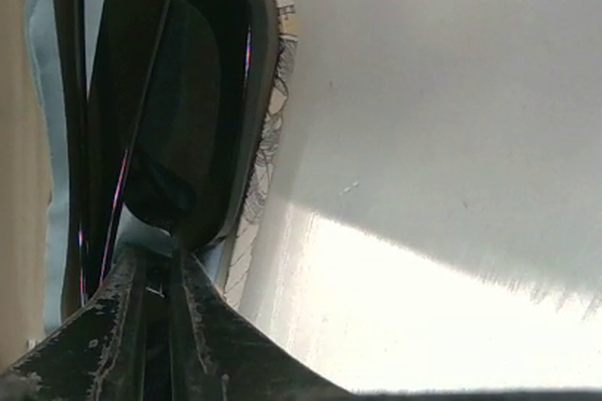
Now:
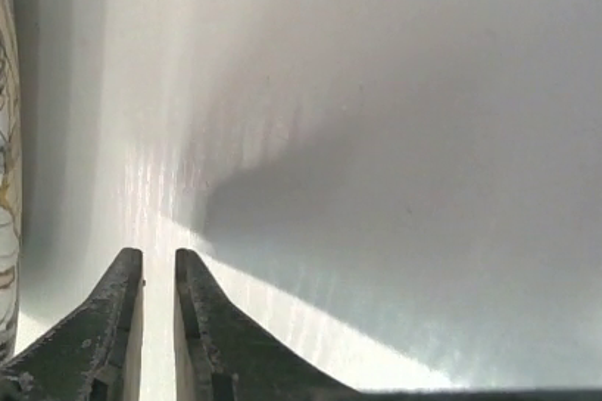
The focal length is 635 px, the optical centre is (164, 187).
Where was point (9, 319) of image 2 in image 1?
hidden
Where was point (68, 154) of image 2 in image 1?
hidden
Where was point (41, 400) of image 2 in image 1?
on the gripper
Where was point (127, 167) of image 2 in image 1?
hidden
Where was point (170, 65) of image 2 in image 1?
hidden
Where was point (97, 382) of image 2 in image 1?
on the gripper
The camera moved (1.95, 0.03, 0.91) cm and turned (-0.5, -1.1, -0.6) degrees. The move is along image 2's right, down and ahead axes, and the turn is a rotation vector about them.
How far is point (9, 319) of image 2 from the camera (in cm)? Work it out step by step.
In image 1: hidden, so can't triangulate
Estimated depth ≈ 16.8 cm
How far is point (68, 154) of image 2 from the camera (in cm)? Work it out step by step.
In image 1: hidden, so can't triangulate
Estimated depth ≈ 17.6 cm
